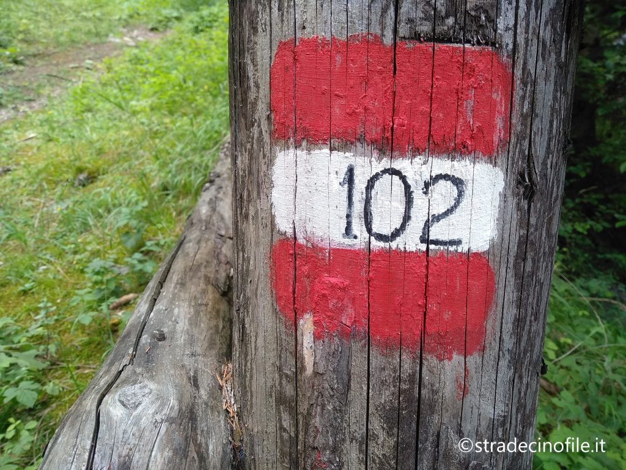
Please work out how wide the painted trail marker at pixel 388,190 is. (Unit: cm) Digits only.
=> 14.6
